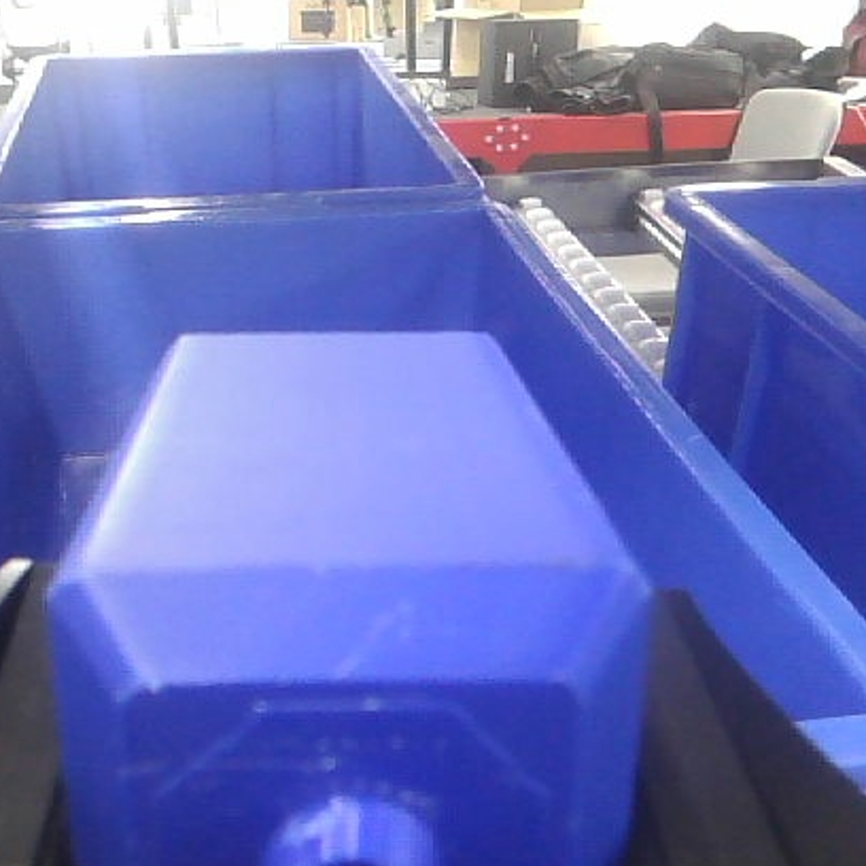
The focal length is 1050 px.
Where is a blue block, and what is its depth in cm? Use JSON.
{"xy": [344, 542], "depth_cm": 7.9}
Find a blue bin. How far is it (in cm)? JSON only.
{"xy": [310, 126], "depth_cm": 107.9}
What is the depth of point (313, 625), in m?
0.07
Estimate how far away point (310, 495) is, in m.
0.09
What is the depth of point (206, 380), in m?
0.11
